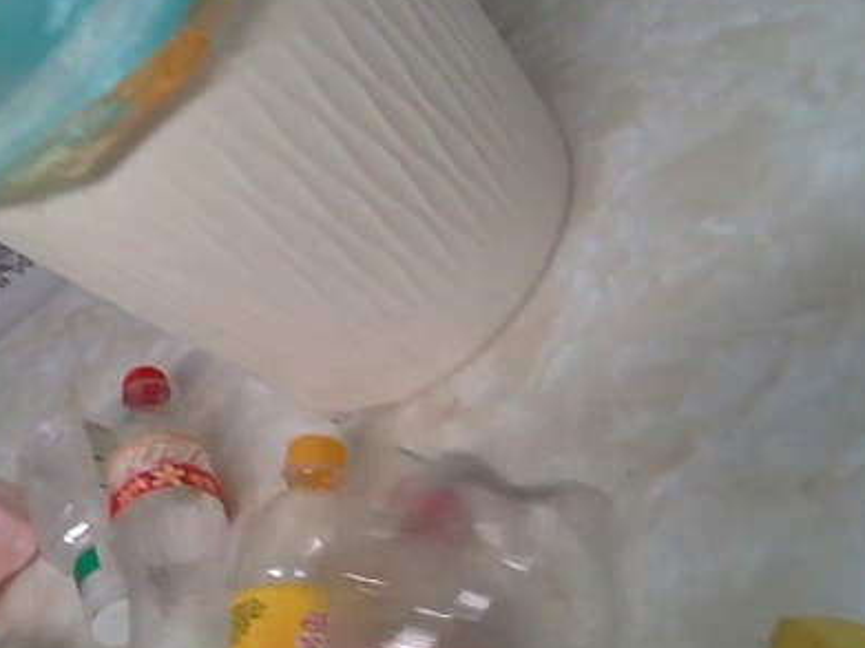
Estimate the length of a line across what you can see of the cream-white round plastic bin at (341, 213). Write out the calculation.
Real span ≈ 19.7 cm
Edge pixels: (186, 337), (479, 8)
Span in the image = √((479 − 186)² + (337 − 8)²) = 441 px
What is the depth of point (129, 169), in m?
0.311
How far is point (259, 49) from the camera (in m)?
0.300
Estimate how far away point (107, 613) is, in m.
0.465
